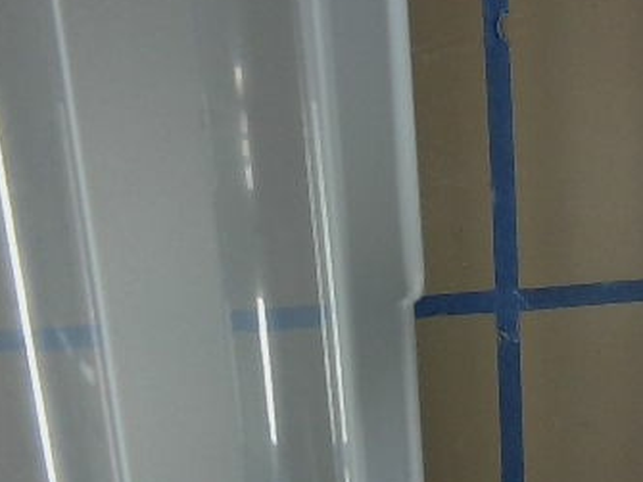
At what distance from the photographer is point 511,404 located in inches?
15.11

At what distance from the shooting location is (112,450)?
39.6 centimetres

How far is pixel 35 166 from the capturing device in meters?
0.360

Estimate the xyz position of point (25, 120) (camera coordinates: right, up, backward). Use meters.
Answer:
(-0.113, 0.047, -0.355)

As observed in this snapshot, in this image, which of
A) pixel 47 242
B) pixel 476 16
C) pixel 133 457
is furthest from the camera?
pixel 133 457

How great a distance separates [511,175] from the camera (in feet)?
1.164

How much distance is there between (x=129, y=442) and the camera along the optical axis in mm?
394

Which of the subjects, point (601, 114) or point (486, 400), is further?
point (486, 400)

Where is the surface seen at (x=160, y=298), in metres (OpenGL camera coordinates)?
(-0.065, -0.023, -0.375)

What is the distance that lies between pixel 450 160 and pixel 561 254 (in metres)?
0.062

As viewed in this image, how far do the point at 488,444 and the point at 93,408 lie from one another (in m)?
0.169

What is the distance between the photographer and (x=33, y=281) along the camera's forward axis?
1.229ft

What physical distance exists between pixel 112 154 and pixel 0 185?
45mm

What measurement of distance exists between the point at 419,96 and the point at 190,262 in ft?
0.375

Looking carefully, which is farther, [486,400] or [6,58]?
[486,400]

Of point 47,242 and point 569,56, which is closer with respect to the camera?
point 569,56

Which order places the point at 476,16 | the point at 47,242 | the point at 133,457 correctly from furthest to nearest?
1. the point at 133,457
2. the point at 47,242
3. the point at 476,16

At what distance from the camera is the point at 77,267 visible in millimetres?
372

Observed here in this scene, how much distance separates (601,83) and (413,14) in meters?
0.080

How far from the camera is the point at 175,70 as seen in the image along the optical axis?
1.141 feet

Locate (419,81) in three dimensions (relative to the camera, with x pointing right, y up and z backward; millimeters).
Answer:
(38, 63, -345)

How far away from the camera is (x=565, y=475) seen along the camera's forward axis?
0.393 meters

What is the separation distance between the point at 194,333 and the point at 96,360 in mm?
42
